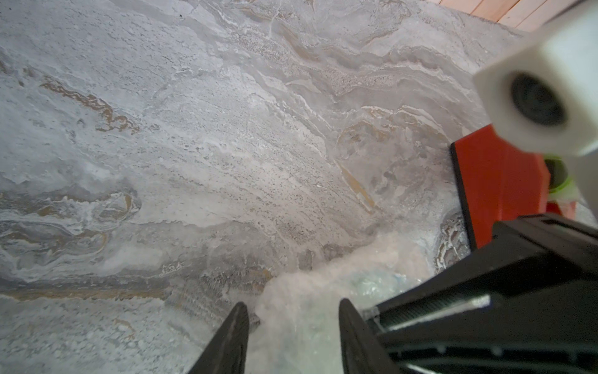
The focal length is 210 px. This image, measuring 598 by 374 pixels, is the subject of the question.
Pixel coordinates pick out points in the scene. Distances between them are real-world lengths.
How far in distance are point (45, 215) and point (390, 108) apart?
30.7 cm

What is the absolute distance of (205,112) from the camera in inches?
7.07

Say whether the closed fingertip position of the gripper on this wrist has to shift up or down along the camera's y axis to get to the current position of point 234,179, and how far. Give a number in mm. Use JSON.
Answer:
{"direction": "up", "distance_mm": 59}

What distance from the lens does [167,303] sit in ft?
0.46

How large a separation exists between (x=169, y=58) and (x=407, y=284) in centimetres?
28.3

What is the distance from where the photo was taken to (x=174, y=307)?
0.14 metres

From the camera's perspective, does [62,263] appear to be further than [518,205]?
No

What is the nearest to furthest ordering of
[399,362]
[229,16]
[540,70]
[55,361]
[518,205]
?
[540,70] < [399,362] < [55,361] < [518,205] < [229,16]

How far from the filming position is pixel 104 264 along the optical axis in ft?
0.45

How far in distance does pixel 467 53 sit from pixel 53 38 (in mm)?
471

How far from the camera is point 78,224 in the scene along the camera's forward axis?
138mm

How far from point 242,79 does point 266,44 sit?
50 millimetres

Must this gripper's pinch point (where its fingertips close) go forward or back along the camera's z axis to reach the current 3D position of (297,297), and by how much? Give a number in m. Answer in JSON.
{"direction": "forward", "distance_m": 0.066}

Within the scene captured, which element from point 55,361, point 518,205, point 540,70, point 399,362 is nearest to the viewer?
point 540,70

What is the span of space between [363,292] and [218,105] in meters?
0.20

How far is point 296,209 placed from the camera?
0.588 ft

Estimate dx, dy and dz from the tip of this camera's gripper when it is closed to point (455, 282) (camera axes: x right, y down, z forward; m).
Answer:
(0.074, -0.011, 0.001)

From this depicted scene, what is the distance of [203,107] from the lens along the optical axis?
18.0 centimetres

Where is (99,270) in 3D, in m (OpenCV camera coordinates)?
(-0.125, 0.048, 0.135)

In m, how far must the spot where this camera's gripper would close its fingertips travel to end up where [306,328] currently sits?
0.08

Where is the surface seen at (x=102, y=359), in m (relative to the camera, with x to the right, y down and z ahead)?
(-0.114, 0.094, 0.125)

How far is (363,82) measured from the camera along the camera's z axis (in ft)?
0.78

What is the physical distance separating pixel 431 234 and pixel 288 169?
0.16 metres

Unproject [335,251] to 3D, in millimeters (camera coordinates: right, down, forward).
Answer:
(35, 49, 179)

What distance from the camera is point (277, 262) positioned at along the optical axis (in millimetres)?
164

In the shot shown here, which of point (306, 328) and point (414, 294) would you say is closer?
point (414, 294)
